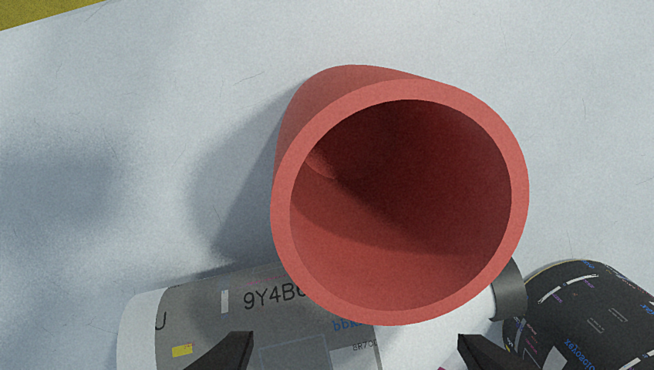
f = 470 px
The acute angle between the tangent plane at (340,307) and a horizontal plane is 0 degrees.
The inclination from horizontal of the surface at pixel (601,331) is 90 degrees.
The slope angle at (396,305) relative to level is 90 degrees.
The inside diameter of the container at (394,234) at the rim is 55 millimetres.
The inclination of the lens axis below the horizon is 71 degrees.
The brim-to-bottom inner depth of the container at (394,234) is 105 millimetres.
